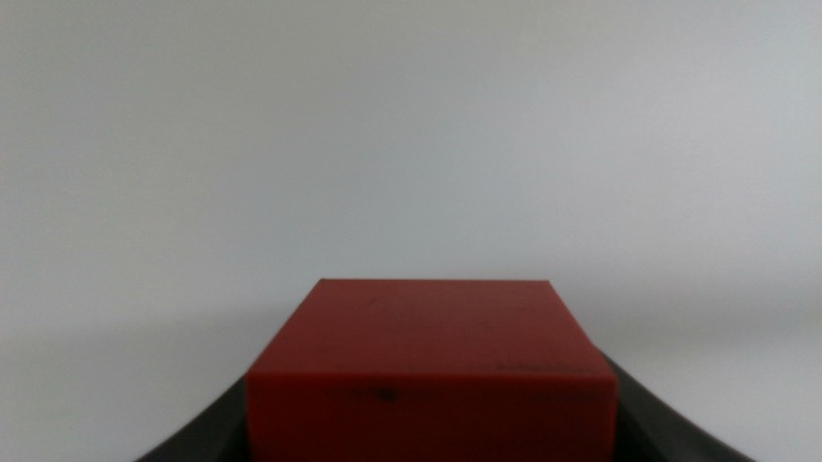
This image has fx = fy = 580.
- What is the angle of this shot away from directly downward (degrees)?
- 7°
